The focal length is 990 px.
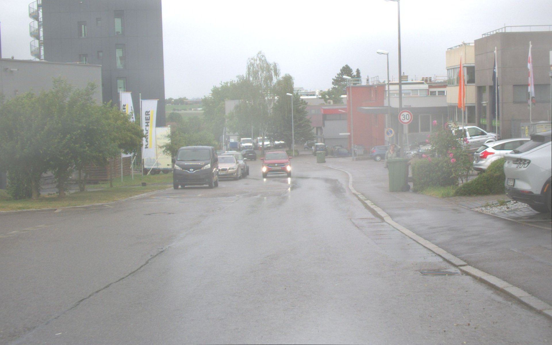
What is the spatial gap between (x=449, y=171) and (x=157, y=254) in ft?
56.0

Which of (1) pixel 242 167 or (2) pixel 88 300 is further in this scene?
(1) pixel 242 167

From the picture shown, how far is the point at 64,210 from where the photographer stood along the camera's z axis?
26133 mm

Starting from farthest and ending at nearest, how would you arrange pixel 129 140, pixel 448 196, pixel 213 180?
pixel 213 180
pixel 129 140
pixel 448 196

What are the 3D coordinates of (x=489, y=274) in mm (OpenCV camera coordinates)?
(2492, 1214, 11380)

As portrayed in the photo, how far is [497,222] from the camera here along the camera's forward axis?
17.5 meters

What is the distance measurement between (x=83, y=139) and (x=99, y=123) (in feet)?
2.29

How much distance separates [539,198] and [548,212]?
5.08 ft

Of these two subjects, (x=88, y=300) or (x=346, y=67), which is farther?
(x=346, y=67)

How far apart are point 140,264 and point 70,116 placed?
18.4 metres

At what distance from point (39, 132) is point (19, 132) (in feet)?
2.12

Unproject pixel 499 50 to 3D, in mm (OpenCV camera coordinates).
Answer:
(15987, -8336, 69962)

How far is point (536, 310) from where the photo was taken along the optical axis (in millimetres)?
9029

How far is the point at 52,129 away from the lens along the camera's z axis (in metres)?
30.5

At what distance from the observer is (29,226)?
20609 millimetres

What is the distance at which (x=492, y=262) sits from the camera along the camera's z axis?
12.4 meters

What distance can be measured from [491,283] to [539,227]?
198 inches

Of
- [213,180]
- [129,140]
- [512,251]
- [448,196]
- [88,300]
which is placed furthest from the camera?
[213,180]

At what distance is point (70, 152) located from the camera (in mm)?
30595

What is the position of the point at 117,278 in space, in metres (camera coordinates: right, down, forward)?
(-1.90, 1.32, 11.99)

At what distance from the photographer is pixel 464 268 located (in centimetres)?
1222

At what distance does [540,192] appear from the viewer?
16682mm

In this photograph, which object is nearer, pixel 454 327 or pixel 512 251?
pixel 454 327
